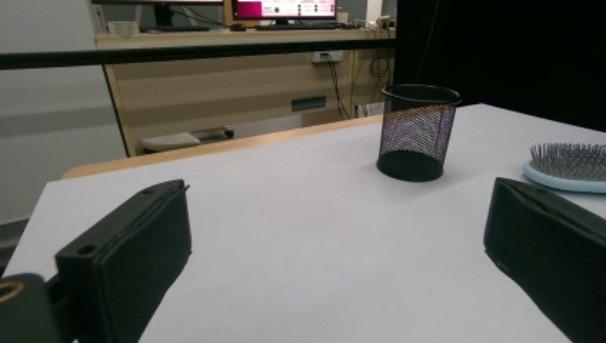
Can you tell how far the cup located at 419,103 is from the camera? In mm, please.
327 mm
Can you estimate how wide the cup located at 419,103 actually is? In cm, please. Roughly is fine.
7 cm
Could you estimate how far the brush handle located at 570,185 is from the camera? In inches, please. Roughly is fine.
13 in
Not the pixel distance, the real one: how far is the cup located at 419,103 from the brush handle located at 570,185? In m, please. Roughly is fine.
0.19 m
